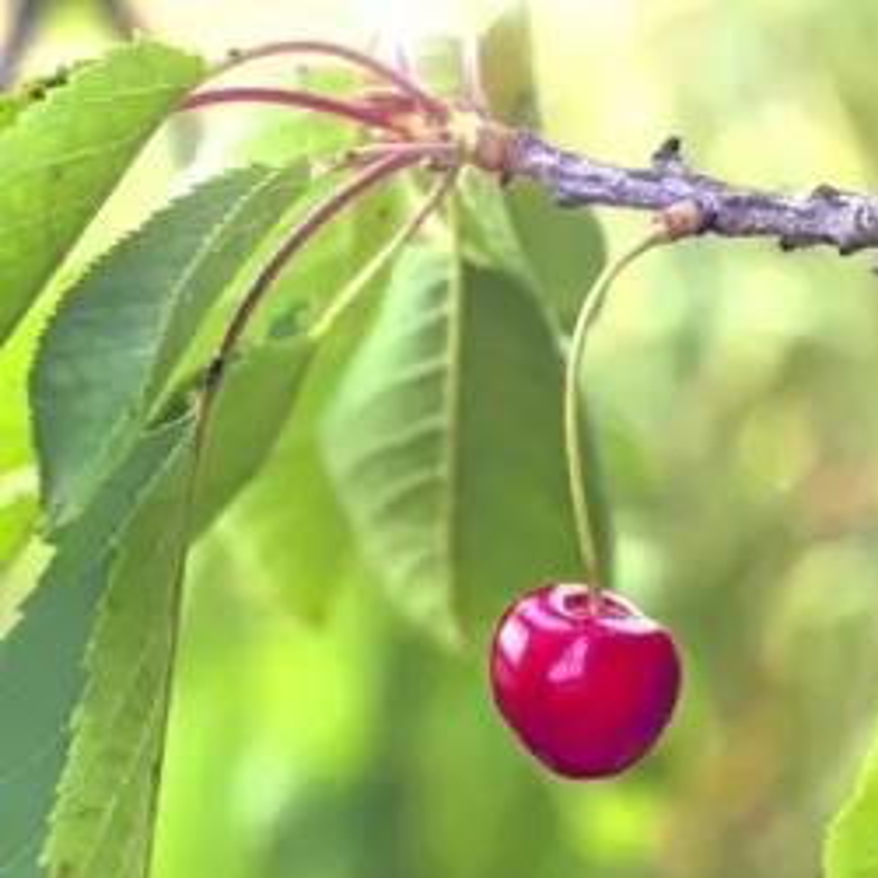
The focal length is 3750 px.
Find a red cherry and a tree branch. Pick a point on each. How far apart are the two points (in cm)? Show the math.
Red cherry: at (585, 680), depth ≈ 45.7 cm
Tree branch: at (834, 208), depth ≈ 41.9 cm
Offset in the image plane ≈ 6.2 cm
Depth offset = 45.7 - 41.9 = 3.8 cm
Total distance = √(offset in the image plane² + depth offset²) = √(6.2² + 3.8²) = 7.3 cm
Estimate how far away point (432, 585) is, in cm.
57.3
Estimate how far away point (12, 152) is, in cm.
39.2
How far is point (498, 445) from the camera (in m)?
0.56
